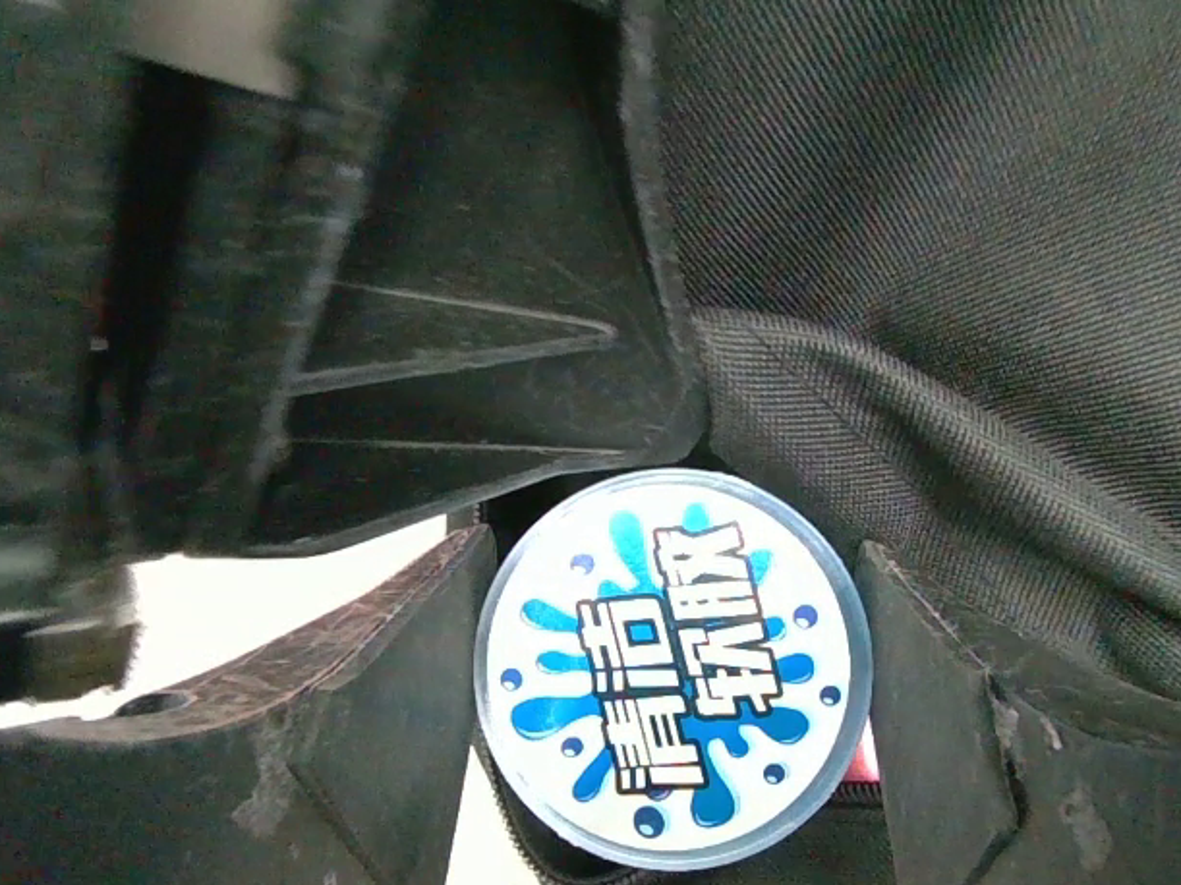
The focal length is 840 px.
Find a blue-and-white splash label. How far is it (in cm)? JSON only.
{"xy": [671, 648], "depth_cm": 13.4}
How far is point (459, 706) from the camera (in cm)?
12.3
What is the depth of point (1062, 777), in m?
0.067
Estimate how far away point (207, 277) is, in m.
0.056
